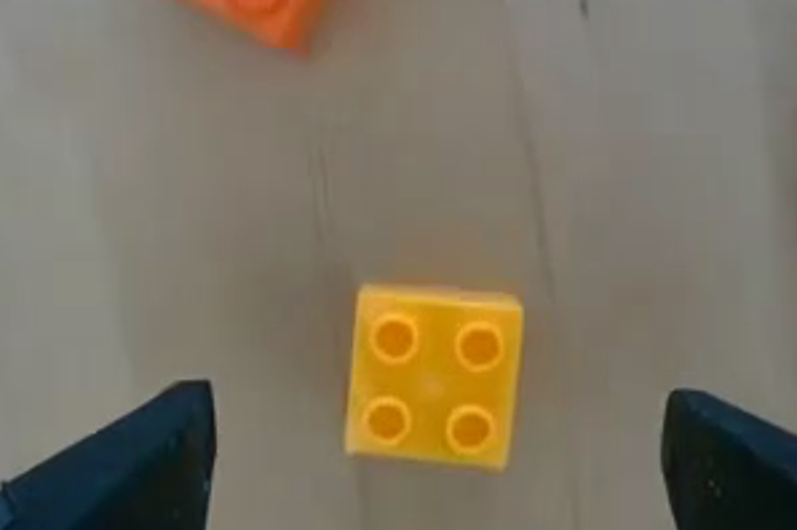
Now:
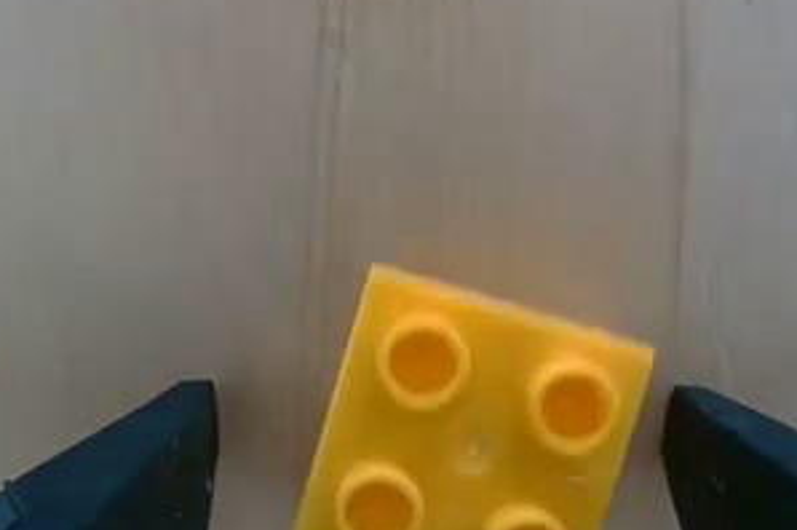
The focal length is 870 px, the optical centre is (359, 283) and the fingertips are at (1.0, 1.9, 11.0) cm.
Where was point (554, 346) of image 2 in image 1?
[463, 315]
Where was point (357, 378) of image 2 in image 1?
[362, 357]
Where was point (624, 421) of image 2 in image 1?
[511, 349]
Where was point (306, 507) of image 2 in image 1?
[349, 426]
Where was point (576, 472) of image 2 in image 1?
[489, 381]
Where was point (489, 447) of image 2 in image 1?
[440, 377]
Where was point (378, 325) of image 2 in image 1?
[367, 323]
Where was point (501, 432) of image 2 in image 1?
[445, 367]
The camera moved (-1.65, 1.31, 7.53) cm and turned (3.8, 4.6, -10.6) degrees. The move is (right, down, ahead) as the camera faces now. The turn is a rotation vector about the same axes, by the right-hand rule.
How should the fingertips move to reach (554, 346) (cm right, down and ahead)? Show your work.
Same point in image 1: (463, 315)
Lens distortion: small
With the camera's turn undone = (463, 315) rotated by (-3.8, -4.6, 10.6) degrees = (380, 385)
Parallax in x = 380 − 554 = -174 px
Pixels from centre = 380 − 359 = 21 px
Depth = (focal length × move right − pixels from centre × move ahead) ÷ parallax = (870 × (-1.65) − 21 × 7.53) ÷ (-174) = (-1435.5 − 158.13) ÷ (-174) = -1593.63 ÷ (-174) = 9.2 cm
Right of the camera = (x − centre x) × depth ÷ focal length = (554 − 359) × 9.2 ÷ 870 = 2.1 cm
Down from the camera = (y − centre y) × depth ÷ focal length = (346 − 283) × 9.2 ÷ 870 = 0.7 cm
From the fingertips = (right, down, depth) − fingertips = (2.1, 0.7, 9.2) − (1.0, 1.9, 11.0) = (1.1, -1.2, -1.8) cm
Between the fingers? maybe
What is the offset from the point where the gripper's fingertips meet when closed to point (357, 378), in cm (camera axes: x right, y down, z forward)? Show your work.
Same point in image 1: (362, 357)
Lens distortion: small
With the camera's turn undone = (362, 357) rotated by (-3.8, -4.6, 10.6) degrees = (273, 408)
Parallax in x = 273 − 357 = -84 px
Pixels from centre = 273 − 359 = -86 px
Depth = (focal length × move right − pixels from centre × move ahead) ÷ parallax = (870 × (-1.65) − (-86) × 7.53) ÷ (-84) = (-1435.5 − (-647.58)) ÷ (-84) = -787.92 ÷ (-84) = 9.4 cm
Right of the camera = (x − centre x) × depth ÷ focal length = (357 − 359) × 9.4 ÷ 870 = 0.0 cm
Down from the camera = (y − centre y) × depth ÷ focal length = (378 − 283) × 9.4 ÷ 870 = 1.0 cm
From the fingertips = (right, down, depth) − fingertips = (0.0, 1.0, 9.4) − (1.0, 1.9, 11.0) = (-1.0, -0.9, -1.6) cm
Between the fingers? maybe
